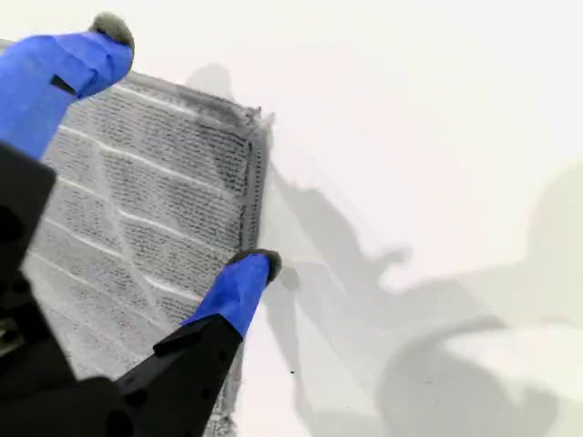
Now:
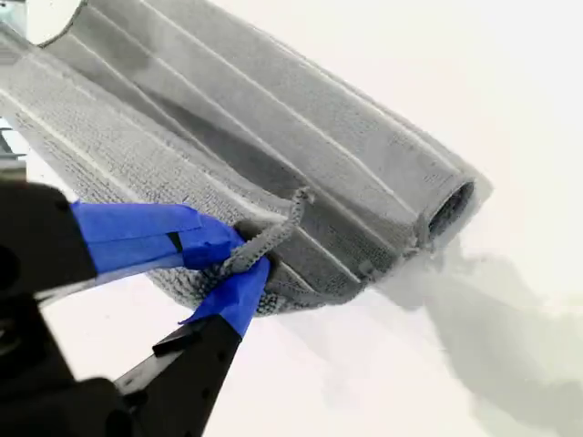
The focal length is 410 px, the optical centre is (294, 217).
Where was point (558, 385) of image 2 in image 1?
out of view
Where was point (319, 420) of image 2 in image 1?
out of view
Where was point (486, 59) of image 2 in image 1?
[485, 176]
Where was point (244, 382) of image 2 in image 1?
out of view
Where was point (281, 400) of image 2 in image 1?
out of view
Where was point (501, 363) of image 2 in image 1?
out of view
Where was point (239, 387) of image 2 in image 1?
out of view
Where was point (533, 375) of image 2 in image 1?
out of view
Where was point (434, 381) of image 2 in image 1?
out of view
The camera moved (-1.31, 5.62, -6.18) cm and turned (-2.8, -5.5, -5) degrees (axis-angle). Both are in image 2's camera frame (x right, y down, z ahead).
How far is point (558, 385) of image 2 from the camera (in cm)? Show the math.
In image 1: out of view, so can't triangulate
Depth ≈ 17.5 cm
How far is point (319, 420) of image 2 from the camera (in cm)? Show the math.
In image 1: out of view, so can't triangulate
Depth ≈ 25.4 cm
